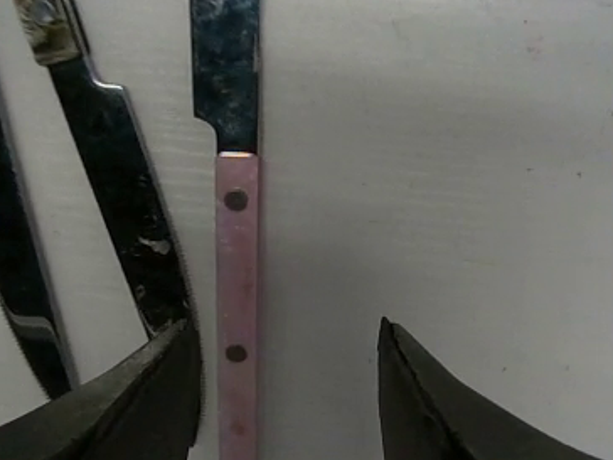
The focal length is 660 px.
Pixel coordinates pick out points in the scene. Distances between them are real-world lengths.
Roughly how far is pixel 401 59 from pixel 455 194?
0.129 feet

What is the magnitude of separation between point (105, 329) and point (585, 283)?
143 mm

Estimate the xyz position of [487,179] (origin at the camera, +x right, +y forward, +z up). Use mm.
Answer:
(50, 181, 14)

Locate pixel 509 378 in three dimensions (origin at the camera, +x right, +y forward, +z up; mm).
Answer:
(62, 199, -46)

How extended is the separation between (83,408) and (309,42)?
11.3cm

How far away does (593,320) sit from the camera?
0.19 metres

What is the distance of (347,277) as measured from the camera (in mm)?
191

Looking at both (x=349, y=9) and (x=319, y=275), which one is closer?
(x=349, y=9)

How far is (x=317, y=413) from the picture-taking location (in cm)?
20.5

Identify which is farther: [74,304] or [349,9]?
[74,304]

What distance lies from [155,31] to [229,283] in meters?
0.07

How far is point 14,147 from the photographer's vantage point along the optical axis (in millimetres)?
182

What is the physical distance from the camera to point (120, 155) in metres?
0.18

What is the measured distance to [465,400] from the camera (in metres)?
0.10

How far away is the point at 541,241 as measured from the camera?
0.610 ft

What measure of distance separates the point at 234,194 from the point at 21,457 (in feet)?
0.38

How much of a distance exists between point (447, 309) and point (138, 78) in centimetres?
10.8

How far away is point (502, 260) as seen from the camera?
0.19 m

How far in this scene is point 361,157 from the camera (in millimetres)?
180

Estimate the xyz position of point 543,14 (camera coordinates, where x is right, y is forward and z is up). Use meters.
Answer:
(0.060, 0.168, 0.054)

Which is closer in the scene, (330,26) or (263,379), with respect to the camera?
(330,26)
